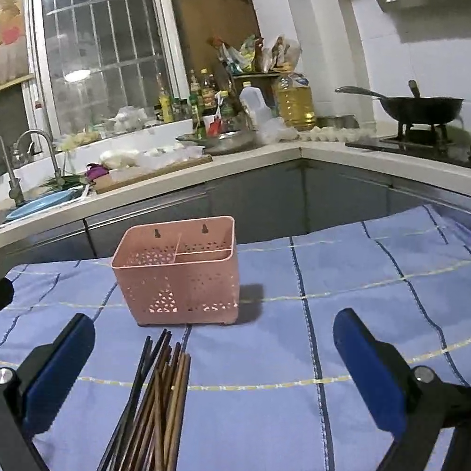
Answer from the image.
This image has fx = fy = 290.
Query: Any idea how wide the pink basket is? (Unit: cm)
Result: 16.0
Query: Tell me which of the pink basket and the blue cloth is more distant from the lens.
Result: pink basket
